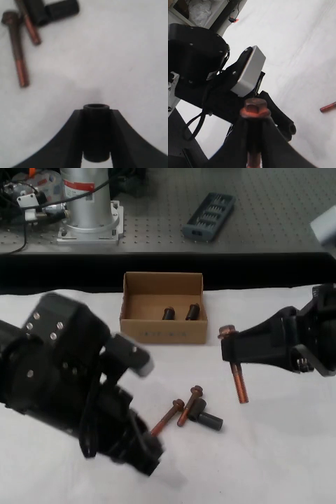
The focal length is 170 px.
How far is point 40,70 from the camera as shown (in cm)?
17.8

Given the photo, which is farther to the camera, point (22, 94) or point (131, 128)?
point (22, 94)

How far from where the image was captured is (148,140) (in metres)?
0.195

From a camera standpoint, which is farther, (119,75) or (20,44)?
(119,75)

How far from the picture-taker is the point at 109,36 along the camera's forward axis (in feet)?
0.645

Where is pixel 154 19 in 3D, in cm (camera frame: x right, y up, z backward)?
(8.8, 8.0, -21.0)

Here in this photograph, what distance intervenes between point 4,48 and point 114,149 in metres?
0.141

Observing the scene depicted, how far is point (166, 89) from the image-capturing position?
206 mm

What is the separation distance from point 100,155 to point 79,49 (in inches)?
4.59

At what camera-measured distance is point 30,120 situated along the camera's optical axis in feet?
0.564

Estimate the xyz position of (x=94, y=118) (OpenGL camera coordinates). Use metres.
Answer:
(0.006, -0.021, -0.105)

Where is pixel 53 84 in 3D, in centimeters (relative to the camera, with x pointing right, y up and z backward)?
(-3.1, 0.0, -18.0)

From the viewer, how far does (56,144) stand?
0.255 feet

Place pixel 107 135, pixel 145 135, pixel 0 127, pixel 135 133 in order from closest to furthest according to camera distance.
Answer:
1. pixel 135 133
2. pixel 107 135
3. pixel 0 127
4. pixel 145 135

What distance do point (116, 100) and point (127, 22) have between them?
9.4 centimetres

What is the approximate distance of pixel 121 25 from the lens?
0.659 feet

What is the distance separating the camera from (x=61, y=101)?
17.9 centimetres

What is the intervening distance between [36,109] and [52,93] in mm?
22

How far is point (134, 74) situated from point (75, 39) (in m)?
0.078

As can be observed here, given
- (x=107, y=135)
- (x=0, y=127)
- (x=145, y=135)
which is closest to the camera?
(x=107, y=135)

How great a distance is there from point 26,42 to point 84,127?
0.114m

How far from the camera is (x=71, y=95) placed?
18.2cm

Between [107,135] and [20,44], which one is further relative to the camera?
[20,44]
